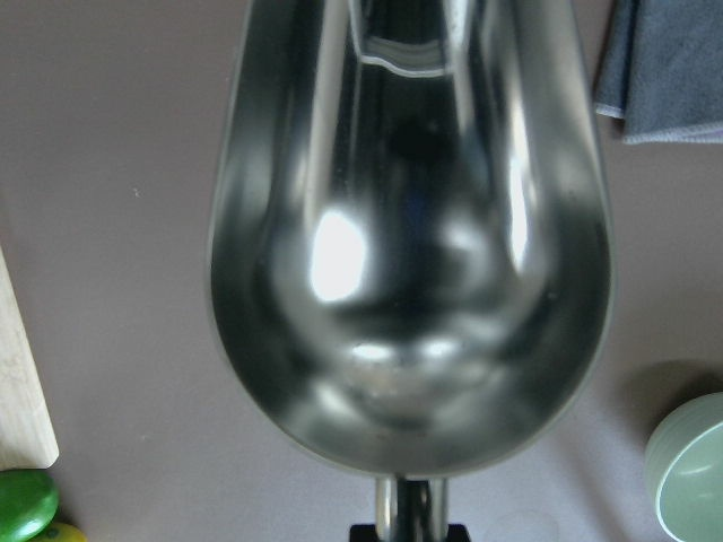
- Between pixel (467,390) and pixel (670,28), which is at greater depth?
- Pixel (670,28)
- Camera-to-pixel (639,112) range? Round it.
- About 13 in
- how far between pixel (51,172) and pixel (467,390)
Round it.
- About 12 in
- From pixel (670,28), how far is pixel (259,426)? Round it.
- About 15 in
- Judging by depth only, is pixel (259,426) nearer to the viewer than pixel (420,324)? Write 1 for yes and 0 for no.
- 0
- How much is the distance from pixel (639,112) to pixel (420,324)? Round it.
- About 11 in
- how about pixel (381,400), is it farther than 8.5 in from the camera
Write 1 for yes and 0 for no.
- 0
